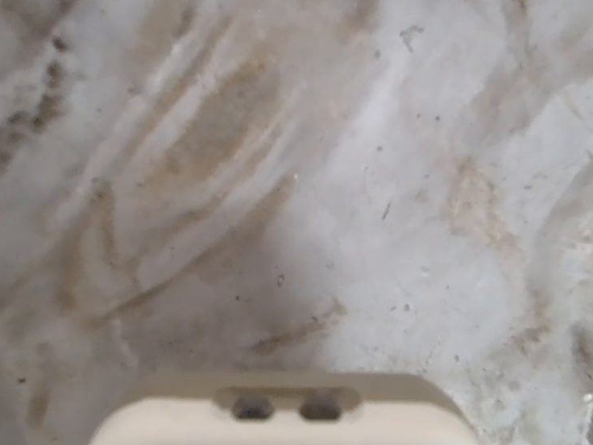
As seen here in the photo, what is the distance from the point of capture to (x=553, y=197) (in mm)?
109

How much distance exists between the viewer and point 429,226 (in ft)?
0.339

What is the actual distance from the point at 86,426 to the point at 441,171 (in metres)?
0.077

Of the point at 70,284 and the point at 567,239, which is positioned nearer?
the point at 70,284

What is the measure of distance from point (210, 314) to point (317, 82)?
0.138 ft

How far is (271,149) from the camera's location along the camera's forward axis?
9.6 cm

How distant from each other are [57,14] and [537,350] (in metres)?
0.104

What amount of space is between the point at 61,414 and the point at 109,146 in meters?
0.044

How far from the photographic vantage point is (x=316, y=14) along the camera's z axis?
3.81 inches

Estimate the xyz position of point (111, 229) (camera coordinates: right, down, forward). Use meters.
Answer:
(-0.031, 0.002, 0.091)

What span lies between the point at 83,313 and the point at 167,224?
0.020 metres

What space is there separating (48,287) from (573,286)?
100 millimetres

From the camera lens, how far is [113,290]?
0.091m

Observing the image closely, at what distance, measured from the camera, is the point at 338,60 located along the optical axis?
98 mm

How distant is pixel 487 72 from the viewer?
10.4cm

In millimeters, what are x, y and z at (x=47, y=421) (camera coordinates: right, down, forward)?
(-44, 33, 90)

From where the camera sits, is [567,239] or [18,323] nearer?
[18,323]

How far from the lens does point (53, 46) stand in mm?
88

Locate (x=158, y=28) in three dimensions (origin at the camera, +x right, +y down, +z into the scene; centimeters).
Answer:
(-2.3, -2.8, 9.1)

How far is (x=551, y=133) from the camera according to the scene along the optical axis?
10.8 centimetres
